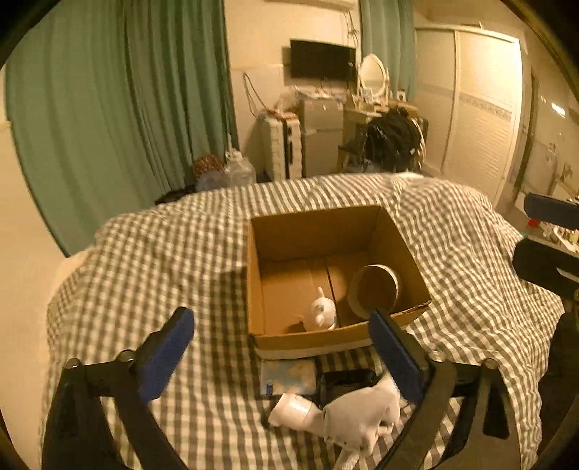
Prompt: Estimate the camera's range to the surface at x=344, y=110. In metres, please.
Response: 1.92 m

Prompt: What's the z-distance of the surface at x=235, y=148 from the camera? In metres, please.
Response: 2.09 m

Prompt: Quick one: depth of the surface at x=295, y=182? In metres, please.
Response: 0.58 m

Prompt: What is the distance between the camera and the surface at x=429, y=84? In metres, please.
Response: 1.72 m

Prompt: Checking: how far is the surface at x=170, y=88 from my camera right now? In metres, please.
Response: 1.52 m

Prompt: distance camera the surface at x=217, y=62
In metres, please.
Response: 1.51 m

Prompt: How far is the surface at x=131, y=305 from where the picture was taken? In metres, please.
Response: 0.26 m

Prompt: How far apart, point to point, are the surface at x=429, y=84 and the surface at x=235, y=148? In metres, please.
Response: 2.53 m

